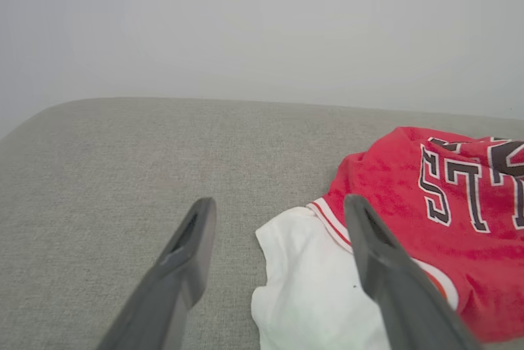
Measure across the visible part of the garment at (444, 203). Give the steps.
True size ≈ 17.8 cm
Opposite edges: (416, 128), (495, 340)
Size in the image = sqrt((495 - 416)^2 + (340 - 128)^2) = 226 px
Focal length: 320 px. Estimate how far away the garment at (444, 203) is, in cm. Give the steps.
Distance from the camera = focal length * true size / size in the image = 320 * 17.8 / 226 = 25.2 cm
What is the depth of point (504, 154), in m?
0.26
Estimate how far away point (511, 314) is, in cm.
18.0
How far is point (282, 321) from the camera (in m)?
0.19
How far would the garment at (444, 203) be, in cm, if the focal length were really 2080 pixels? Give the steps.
Distance from the camera = focal length * true size / size in the image = 2080 * 17.8 / 226 = 163.8 cm
